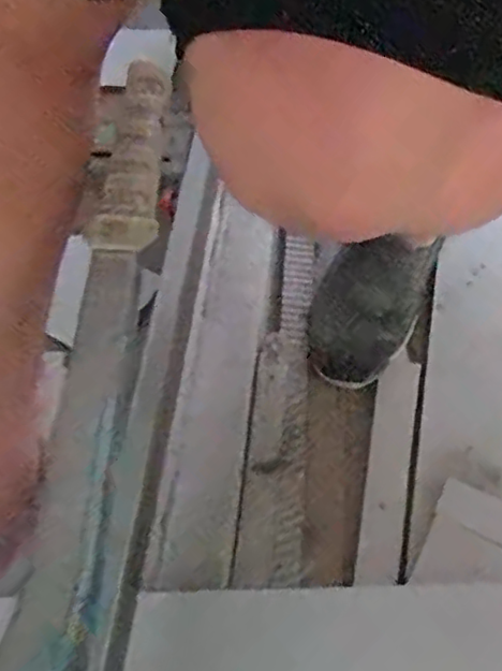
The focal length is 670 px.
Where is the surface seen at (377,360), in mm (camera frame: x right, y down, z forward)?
(116, 22, 600)

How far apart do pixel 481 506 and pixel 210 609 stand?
0.225 m

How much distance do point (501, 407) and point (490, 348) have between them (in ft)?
0.185

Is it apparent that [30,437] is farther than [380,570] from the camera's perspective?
No

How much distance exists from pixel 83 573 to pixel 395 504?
0.293 metres

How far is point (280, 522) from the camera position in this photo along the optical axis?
54.9 centimetres

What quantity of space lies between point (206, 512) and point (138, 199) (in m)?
0.267

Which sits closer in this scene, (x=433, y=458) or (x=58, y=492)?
(x=58, y=492)

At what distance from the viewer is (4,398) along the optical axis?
44.9cm

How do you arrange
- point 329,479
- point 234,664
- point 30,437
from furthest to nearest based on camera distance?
point 329,479, point 234,664, point 30,437

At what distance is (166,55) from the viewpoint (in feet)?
1.286

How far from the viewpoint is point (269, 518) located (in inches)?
21.60

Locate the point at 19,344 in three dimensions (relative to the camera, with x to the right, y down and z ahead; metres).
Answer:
(-0.142, 0.003, 0.448)

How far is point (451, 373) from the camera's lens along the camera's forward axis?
602 millimetres

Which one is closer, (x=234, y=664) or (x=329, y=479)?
(x=234, y=664)

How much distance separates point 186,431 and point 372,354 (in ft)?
0.575

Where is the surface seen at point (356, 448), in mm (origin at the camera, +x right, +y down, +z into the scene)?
(93, 96, 581)

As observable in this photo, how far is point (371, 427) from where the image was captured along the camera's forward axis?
0.588 metres

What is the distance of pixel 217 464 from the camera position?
0.553 meters

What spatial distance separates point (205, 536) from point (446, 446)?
21.3 cm

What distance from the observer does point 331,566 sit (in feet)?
1.763

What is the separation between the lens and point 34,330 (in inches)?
17.74

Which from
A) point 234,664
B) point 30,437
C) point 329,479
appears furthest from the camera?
point 329,479
